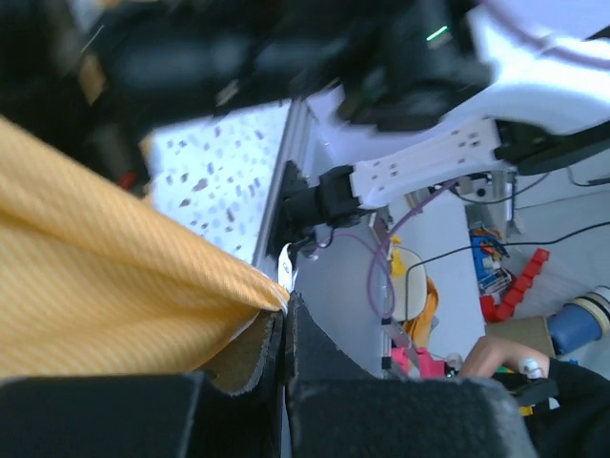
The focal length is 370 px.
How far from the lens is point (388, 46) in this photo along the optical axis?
0.586 feet

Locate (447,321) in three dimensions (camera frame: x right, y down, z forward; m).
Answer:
(0.709, 0.463, 1.927)

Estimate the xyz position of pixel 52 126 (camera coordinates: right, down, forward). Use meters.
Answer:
(-0.104, -0.042, 0.147)

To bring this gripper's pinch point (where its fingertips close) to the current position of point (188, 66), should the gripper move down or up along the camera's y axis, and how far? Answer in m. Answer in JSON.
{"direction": "up", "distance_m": 0.094}

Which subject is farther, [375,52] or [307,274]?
[307,274]

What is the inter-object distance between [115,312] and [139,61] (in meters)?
0.098

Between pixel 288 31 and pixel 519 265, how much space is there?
2475mm

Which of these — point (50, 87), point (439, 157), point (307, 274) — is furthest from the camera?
point (307, 274)

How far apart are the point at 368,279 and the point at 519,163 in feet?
1.936

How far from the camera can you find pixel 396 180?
47.9cm

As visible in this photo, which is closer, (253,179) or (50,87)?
(50,87)

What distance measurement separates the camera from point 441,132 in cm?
43.7

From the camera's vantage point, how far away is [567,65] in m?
0.261

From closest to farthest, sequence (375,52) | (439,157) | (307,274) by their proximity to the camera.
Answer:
1. (375,52)
2. (439,157)
3. (307,274)

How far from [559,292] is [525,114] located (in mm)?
2246

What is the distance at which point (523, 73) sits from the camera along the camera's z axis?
9.35 inches

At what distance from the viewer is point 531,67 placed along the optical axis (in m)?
0.241

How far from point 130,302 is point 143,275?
0.034ft

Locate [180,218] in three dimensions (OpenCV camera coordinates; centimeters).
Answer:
(-14.5, -1.5, 41.3)

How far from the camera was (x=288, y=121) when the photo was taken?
0.711m

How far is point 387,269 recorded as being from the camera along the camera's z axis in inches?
42.49

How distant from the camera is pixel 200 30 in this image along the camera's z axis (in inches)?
6.13

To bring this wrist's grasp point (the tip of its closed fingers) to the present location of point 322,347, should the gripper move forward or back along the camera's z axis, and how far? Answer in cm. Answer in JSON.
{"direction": "back", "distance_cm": 6.0}

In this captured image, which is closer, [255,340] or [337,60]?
[255,340]

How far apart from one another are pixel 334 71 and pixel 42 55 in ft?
0.403

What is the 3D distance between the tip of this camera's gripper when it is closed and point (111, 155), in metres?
0.100

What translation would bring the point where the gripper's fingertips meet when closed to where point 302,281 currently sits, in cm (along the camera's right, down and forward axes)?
(-0.6, 5.9, 47.9)
